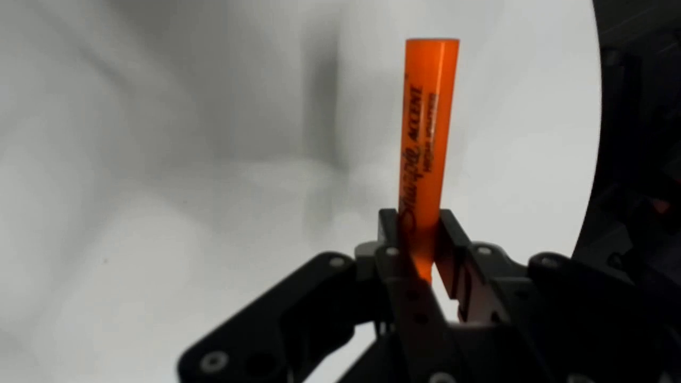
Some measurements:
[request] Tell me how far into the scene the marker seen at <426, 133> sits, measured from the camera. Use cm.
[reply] 13.8 centimeters
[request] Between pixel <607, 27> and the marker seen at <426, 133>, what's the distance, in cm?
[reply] 128.6 centimeters
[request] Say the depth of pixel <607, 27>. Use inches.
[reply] 43.5 inches
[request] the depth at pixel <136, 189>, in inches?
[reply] 7.9 inches
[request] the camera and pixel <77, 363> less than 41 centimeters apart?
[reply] yes
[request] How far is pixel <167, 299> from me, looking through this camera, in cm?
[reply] 23.5 centimeters
